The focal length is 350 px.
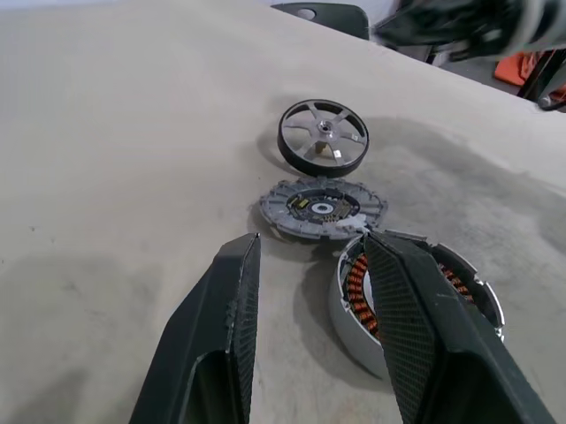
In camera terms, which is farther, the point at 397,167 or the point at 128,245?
the point at 397,167

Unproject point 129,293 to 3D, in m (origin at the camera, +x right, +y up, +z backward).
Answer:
(-0.082, -0.042, -0.187)

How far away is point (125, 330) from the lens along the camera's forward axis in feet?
0.562

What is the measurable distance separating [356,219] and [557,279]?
15.4 centimetres

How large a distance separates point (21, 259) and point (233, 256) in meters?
0.171

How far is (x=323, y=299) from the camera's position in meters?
0.204

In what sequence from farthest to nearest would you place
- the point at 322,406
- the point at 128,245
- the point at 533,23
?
the point at 533,23 → the point at 128,245 → the point at 322,406

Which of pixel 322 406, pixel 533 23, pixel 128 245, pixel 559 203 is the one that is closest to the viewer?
pixel 322 406

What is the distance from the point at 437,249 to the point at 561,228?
157mm

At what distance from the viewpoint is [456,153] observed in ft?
1.216

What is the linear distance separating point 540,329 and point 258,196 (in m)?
0.201

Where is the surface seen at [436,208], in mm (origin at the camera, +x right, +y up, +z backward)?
(127, 5, -287)

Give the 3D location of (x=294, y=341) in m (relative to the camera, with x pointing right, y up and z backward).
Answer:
(0.007, -0.066, -0.181)

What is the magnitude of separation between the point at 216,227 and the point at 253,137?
4.85 inches

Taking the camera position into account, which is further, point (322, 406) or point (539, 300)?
point (539, 300)

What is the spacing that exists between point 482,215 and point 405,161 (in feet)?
0.275

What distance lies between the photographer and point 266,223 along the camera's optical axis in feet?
0.795

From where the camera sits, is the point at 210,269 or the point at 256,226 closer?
the point at 210,269

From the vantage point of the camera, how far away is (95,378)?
0.153 meters

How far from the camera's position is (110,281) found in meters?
0.190

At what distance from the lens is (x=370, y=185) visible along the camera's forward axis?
0.293 meters

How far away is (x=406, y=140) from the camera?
370mm

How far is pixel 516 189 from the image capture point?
1.103 ft
